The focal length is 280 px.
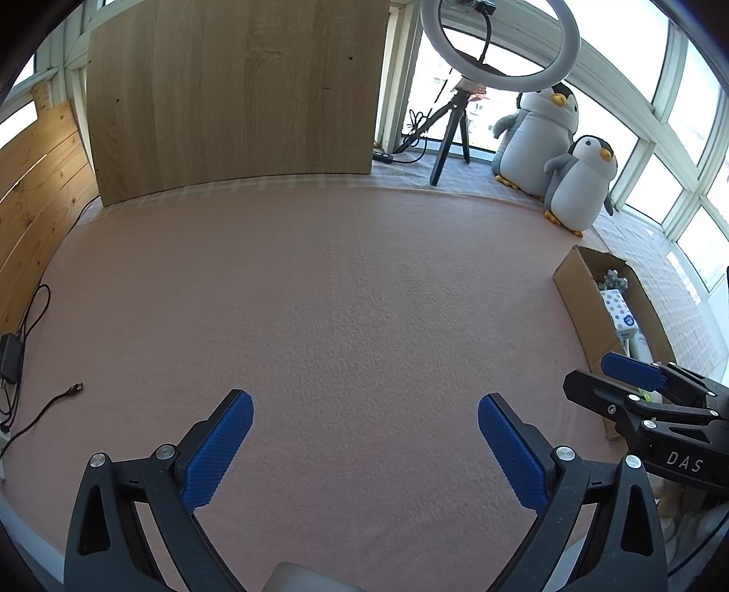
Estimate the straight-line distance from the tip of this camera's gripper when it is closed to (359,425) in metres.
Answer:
0.10

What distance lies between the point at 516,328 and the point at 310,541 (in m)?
0.29

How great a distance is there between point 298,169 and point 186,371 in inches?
14.30

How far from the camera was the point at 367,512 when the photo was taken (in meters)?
0.17

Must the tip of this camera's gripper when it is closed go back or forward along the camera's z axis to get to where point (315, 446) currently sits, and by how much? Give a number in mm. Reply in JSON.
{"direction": "forward", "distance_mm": 68}

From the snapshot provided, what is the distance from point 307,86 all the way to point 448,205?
0.30 m

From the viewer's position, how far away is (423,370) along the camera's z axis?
24.7 centimetres

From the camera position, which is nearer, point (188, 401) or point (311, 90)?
point (188, 401)

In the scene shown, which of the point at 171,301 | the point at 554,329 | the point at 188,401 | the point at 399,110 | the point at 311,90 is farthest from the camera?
the point at 399,110

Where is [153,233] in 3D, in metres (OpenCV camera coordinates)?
(-0.315, -0.115, 0.316)

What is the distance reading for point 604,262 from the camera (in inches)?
12.76

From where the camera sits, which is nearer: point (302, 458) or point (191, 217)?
point (302, 458)

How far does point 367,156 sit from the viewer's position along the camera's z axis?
0.43 meters

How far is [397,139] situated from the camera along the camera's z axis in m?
0.49

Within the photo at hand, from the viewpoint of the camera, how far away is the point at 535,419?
225mm

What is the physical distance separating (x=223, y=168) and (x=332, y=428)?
43.9 centimetres

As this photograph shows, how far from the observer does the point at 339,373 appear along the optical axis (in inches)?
9.33

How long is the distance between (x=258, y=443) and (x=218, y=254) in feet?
0.74

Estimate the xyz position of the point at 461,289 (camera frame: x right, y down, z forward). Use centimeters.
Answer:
(11.1, -2.5, 31.1)

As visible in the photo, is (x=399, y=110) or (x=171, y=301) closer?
(x=171, y=301)

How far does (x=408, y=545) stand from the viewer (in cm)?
15.6

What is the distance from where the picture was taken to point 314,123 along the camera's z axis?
369mm

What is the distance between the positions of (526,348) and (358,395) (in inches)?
7.59

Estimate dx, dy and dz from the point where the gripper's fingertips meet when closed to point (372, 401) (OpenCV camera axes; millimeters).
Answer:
(5, 41, 95)

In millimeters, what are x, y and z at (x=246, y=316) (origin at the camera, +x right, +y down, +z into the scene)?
(-117, 6, 258)

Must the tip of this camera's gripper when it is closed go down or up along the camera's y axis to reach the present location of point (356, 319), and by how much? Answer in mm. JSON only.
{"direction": "up", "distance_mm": 26}

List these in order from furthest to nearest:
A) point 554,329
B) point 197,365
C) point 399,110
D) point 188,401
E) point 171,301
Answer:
point 399,110 > point 554,329 > point 171,301 > point 197,365 > point 188,401
